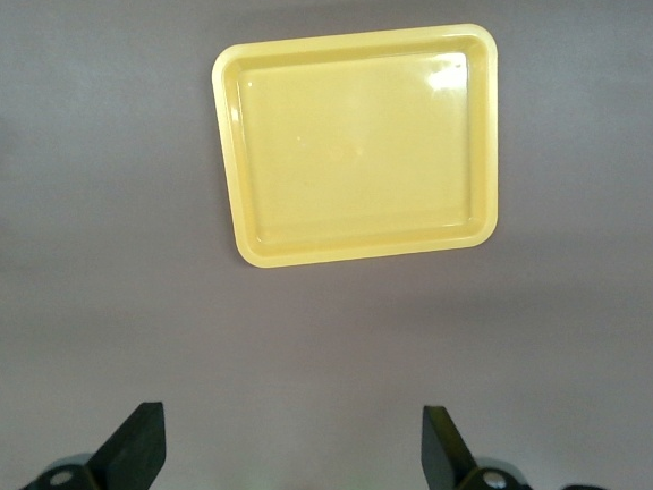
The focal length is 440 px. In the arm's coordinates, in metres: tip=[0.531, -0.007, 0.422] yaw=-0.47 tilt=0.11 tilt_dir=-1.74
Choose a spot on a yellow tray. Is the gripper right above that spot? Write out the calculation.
Yellow tray: pixel (361, 136)
Spot straight below the gripper: (304, 229)
Error right in the picture ≈ 0.073 m
Error up in the picture ≈ 0.117 m
Picture right, in the arm's axes = (cos(yaw), sin(yaw)) = (cos(-0.47), sin(-0.47)) = (0.892, -0.453)
Picture up, in the arm's axes = (-sin(yaw), cos(yaw)) = (0.453, 0.892)
Move = error right × picture right + error up × picture up = 0.073 × (0.892, -0.453) + 0.117 × (0.453, 0.892) = (0.118, 0.071) m
Goal = tip + move = (0.531, -0.007) + (0.118, 0.071) = (0.649, 0.064) m
Distance to move = √(0.118² + 0.071²) = 0.138 m
Lined up (within 0.02 m)? 0.138 ≥ 0.02, so no
